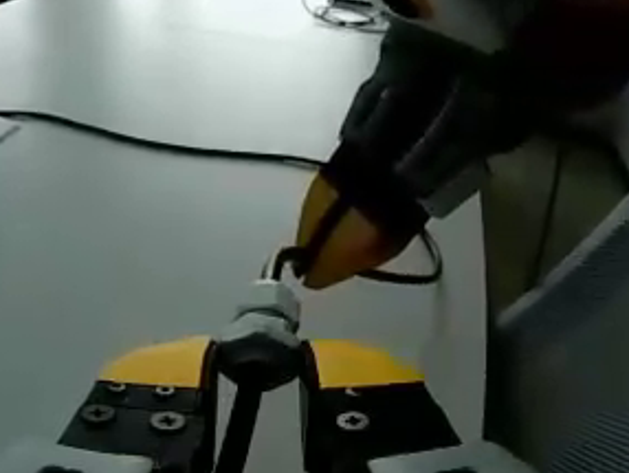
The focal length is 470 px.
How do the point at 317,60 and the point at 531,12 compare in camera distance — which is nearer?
the point at 531,12

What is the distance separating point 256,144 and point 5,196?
0.949 ft

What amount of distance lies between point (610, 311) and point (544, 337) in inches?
2.32

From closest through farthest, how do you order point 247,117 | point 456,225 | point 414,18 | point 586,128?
1. point 414,18
2. point 456,225
3. point 247,117
4. point 586,128

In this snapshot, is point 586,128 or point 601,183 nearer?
point 601,183

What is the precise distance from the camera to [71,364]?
0.288m

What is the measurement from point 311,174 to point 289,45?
42.0 cm

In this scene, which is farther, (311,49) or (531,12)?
(311,49)

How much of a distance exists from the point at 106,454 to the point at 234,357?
4.8 cm

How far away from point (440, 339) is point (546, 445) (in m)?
0.122

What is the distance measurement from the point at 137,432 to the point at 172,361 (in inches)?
1.03

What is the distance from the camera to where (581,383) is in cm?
26.4

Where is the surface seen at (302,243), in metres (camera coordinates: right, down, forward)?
(-0.006, 0.003, 0.223)

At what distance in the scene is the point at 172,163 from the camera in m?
0.483

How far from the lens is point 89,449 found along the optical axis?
0.069 meters

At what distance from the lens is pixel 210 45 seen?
2.516 ft

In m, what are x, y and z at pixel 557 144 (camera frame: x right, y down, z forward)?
(1.373, -0.441, 2.326)

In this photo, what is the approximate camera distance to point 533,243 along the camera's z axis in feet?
5.616

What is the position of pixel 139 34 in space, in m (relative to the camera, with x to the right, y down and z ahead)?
(-0.336, -0.383, 0.789)

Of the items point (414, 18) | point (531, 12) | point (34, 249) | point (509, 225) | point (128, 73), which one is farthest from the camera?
point (509, 225)

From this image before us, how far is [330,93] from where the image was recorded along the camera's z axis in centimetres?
66.3

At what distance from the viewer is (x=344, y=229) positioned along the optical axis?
0.680 ft

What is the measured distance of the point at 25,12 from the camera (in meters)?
0.878
